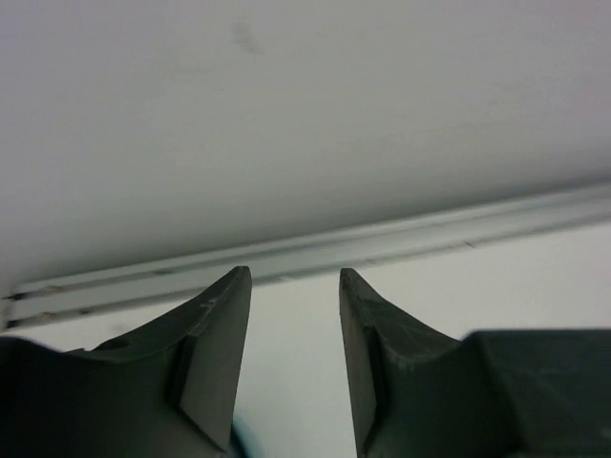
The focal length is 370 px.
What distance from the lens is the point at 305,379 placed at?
315 millimetres

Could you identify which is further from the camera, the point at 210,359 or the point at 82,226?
the point at 82,226

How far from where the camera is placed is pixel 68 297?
384mm

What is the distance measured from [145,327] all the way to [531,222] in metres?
0.408

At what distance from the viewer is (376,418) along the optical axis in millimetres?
66

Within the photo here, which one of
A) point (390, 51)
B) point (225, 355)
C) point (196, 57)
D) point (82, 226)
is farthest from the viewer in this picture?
point (82, 226)

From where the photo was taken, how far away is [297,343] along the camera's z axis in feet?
1.082

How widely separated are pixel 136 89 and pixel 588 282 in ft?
1.378

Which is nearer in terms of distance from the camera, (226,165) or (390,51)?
(390,51)

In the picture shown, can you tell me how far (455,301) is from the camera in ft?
1.127

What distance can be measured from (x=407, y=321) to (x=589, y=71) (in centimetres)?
35.2

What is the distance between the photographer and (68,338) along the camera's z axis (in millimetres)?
343

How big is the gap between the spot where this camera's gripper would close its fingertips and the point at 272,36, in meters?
0.177

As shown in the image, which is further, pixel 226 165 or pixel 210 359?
pixel 226 165

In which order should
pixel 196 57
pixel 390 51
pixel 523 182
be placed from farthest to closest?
pixel 523 182, pixel 390 51, pixel 196 57

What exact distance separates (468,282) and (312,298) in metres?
0.148

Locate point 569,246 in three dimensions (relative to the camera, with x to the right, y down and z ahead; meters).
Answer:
(0.259, 0.013, 0.366)

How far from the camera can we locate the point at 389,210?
431mm

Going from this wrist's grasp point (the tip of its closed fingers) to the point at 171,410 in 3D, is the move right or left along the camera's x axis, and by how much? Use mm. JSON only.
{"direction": "left", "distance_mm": 18}

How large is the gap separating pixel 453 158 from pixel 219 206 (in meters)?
0.245

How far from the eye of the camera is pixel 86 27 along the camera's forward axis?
8.71 inches

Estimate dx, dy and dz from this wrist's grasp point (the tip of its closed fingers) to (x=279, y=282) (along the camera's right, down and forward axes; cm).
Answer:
(-2.2, 3.1, 21.2)

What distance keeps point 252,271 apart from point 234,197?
7.7 cm

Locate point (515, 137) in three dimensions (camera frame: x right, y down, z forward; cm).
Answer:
(20.7, -9.6, 37.0)

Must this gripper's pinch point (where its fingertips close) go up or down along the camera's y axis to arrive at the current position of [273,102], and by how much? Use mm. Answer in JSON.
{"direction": "up", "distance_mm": 118}

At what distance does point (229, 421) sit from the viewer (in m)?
0.104

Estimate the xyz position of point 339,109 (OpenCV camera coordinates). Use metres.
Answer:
(0.026, -0.102, 0.306)
